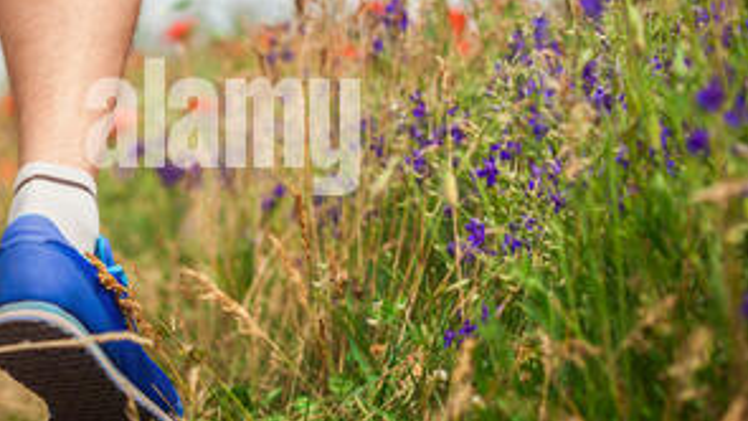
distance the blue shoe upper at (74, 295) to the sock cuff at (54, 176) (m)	0.104
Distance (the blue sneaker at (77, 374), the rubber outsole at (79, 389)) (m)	0.021
